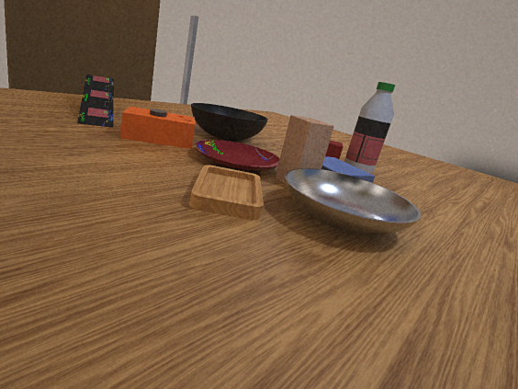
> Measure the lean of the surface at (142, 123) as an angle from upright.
0 deg
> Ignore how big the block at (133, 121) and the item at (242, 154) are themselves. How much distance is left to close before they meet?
0.9 centimetres
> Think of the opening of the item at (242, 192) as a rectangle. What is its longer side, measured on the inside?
9.2 centimetres
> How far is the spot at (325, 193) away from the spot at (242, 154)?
18.0 centimetres
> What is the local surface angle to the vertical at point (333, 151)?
0 deg
